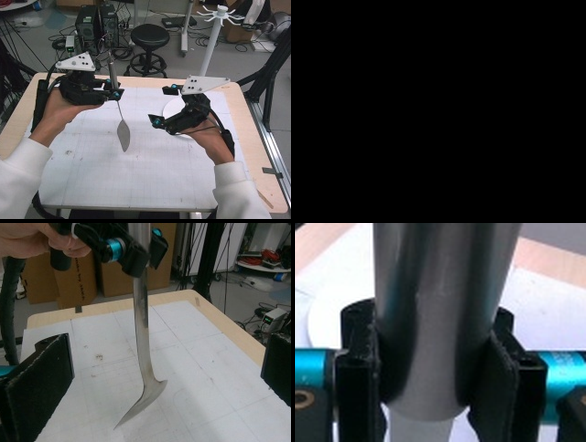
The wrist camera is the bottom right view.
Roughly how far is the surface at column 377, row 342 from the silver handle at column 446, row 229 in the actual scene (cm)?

3.3 centimeters

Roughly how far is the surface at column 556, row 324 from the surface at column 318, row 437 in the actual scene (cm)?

48.9 centimeters

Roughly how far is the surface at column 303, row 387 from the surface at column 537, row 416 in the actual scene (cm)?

4.4 centimeters

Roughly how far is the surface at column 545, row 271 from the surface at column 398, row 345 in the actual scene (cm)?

55.8 centimeters

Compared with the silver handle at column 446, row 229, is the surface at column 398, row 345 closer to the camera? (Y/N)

N

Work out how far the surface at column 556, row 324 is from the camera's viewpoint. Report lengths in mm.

523 millimeters

